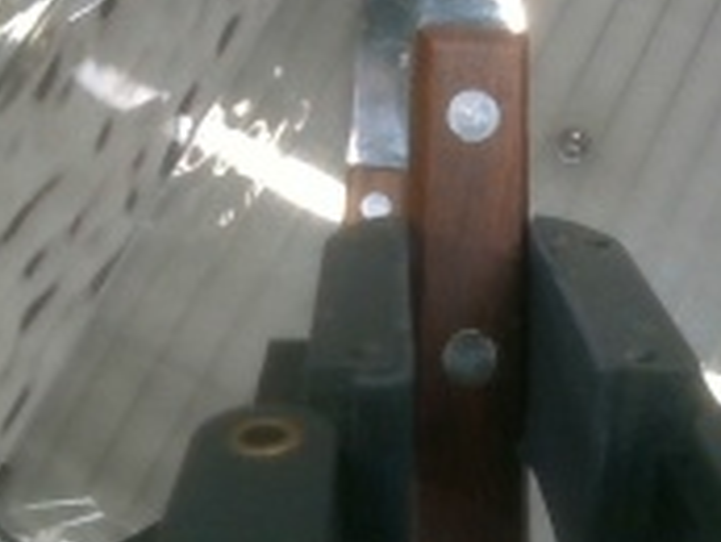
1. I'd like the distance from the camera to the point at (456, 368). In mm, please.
approx. 88 mm
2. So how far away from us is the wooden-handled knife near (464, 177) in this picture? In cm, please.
approx. 8.7 cm
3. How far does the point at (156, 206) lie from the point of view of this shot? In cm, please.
approx. 19.7 cm
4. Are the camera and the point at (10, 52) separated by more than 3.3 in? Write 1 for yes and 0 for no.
1
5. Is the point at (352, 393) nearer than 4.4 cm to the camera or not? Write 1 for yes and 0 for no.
0
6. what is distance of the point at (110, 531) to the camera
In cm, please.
approx. 18.5 cm
